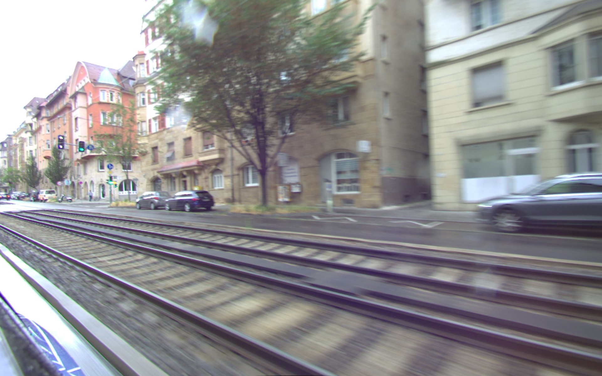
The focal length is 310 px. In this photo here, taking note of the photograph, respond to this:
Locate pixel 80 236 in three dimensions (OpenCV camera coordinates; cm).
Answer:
(-783, 173, 1133)

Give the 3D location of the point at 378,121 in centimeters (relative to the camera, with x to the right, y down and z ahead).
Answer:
(459, -355, 1739)

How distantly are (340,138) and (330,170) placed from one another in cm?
210

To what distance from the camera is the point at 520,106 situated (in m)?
12.7

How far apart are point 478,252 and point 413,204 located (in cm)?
651

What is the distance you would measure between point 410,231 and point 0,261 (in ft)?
36.5

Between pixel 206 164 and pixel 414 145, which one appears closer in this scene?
pixel 414 145

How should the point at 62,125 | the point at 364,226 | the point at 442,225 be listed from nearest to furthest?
the point at 442,225
the point at 364,226
the point at 62,125

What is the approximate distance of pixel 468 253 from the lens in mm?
14036

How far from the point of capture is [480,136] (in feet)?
44.8

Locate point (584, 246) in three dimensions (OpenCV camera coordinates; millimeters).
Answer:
(6619, 1331, 7180)

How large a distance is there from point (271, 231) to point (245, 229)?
0.94 m

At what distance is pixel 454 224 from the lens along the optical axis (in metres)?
11.4

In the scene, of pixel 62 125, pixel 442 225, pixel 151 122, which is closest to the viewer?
pixel 442 225

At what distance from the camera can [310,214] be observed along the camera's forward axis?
15.8m

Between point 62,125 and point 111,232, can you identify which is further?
point 62,125

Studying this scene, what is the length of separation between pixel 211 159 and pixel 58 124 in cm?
5417

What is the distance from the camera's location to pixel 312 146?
19.8m

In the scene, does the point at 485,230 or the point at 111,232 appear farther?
the point at 111,232

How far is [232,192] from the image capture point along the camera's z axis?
25.1 m

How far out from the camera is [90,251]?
8.79 metres

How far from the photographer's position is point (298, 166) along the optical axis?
2105 cm

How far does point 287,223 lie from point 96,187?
4509cm
